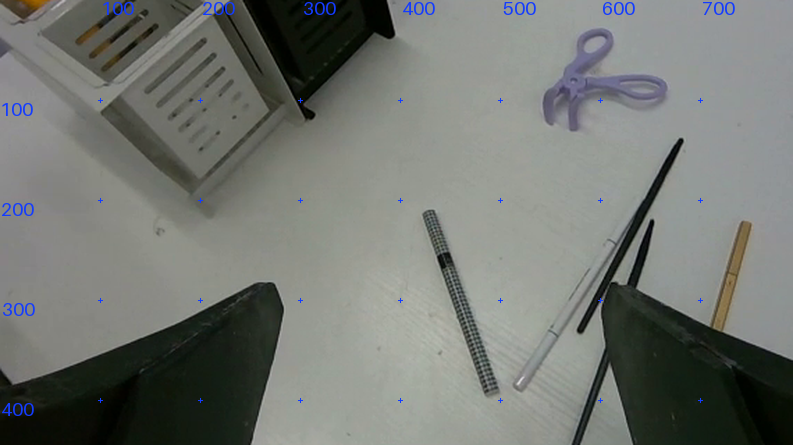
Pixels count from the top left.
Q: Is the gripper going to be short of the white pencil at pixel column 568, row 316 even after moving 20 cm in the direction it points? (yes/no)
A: no
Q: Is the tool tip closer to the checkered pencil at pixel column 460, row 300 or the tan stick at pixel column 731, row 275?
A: the checkered pencil
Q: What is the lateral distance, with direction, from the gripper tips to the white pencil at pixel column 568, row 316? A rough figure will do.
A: right: 8 cm
